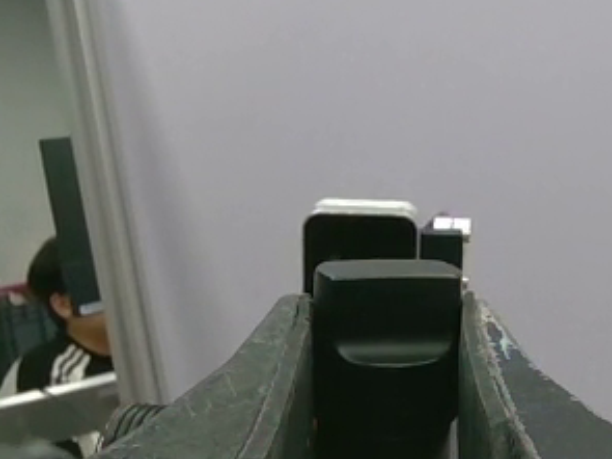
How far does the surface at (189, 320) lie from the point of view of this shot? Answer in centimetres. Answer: ~74.8 cm
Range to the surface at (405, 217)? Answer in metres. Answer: ~0.290 m
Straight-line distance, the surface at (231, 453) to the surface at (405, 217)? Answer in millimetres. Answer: ~216 mm
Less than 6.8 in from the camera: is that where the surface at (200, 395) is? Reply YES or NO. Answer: YES
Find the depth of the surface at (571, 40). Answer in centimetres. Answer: ~60.9 cm
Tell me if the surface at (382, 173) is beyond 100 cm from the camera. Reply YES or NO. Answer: NO
